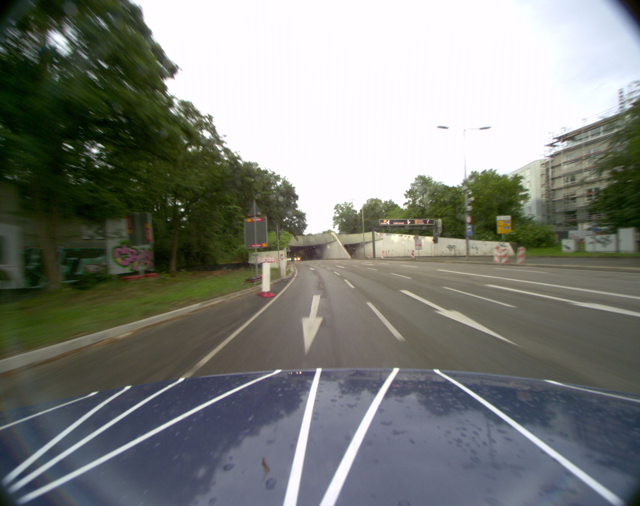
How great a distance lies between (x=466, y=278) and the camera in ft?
34.5

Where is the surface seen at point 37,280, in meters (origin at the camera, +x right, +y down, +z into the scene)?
(-14.32, 1.40, 11.52)

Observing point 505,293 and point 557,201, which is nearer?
point 505,293

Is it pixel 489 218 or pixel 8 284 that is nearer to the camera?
pixel 8 284

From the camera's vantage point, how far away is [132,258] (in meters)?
15.1

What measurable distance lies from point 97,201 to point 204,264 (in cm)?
830

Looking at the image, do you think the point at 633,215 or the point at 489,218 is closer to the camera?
the point at 633,215

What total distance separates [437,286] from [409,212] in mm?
49155

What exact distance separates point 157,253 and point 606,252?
4137 cm

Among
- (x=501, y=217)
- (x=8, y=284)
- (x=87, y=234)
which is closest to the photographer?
(x=8, y=284)

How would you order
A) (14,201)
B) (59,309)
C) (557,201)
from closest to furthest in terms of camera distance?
(59,309) → (14,201) → (557,201)

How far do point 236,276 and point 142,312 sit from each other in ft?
34.3

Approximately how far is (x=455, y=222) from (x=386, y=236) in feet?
65.3

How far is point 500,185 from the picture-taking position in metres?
32.6

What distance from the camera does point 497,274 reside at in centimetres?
1095

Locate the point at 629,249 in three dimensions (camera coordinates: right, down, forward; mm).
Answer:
(27799, -274, 20653)

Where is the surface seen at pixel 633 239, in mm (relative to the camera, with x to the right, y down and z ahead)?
(27830, -1213, 20419)

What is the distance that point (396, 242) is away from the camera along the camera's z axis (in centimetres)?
5640

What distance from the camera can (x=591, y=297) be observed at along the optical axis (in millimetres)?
6042

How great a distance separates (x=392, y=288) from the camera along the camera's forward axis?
9.06 meters

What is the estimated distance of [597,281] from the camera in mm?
8143

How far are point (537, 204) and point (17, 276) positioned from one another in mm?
68033

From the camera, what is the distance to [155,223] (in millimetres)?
17220
